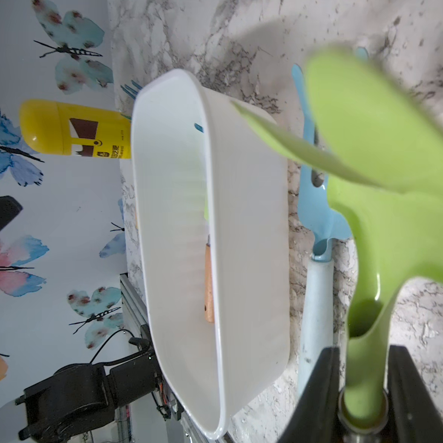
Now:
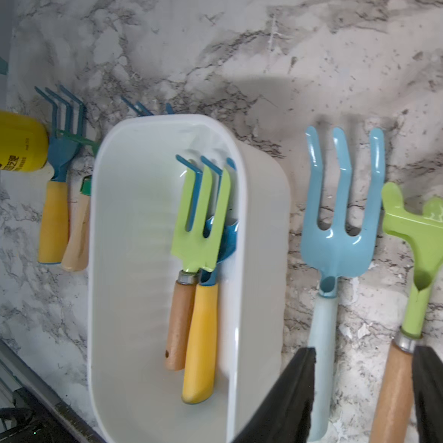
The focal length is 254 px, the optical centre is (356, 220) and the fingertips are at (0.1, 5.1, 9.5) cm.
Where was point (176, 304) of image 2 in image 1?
[204, 265]
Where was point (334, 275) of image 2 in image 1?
[327, 238]
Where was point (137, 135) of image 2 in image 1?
[153, 106]
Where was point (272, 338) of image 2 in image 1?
[275, 304]
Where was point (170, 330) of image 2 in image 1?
[205, 287]
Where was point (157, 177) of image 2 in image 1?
[186, 148]
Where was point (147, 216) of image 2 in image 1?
[181, 184]
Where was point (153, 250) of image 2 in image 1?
[190, 216]
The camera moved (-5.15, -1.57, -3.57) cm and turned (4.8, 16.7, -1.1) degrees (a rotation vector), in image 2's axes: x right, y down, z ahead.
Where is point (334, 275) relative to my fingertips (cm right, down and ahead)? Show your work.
Same point in image 1: (327, 238)
Lens distortion: small
Corrected for the turn = (327, 238) rotated by (-4.8, -16.7, 1.1) degrees = (246, 261)
Disparity in x = 246 − 334 = -88 px
Pixels from centre = 246 − 356 = -110 px
Depth = (focal length × move right − pixels from centre × move ahead) ÷ disparity = (254 × (-5.15) − (-110) × (-3.57)) ÷ (-88) = (-1308.1 − 392.7) ÷ (-88) = -1700.8 ÷ (-88) = 19.3 cm
Right of the camera ≈ -1.7 cm
Down from the camera ≈ 3.9 cm
From the fingertips = (right, down, depth) − fingertips = (-1.7, 3.9, 19.3) − (0.1, 5.1, 9.5) = (-1.8, -1.2, 9.8) cm
Would closing now pinch that exact spot? no
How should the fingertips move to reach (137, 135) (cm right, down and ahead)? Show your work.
Same point in image 1: (153, 106)
Lens distortion: small
Corrected for the turn = (153, 106) rotated by (-4.8, -16.7, 1.1) degrees = (7, 90)
Disparity in x = 7 − 137 = -130 px
Pixels from centre = 7 − 356 = -349 px
Depth = (focal length × move right − pixels from centre × move ahead) ÷ disparity = (254 × (-5.15) − (-349) × (-3.57)) ÷ (-130) = (-1308.1 − 1245.93) ÷ (-130) = -2554.03 ÷ (-130) = 19.6 cm
Right of the camera ≈ -17.0 cm
Down from the camera ≈ -6.2 cm
From the fingertips = (right, down, depth) − fingertips = (-17.0, -6.2, 19.6) − (0.1, 5.1, 9.5) = (-17.1, -11.3, 10.1) cm
Would closing now pinch that exact spot? no
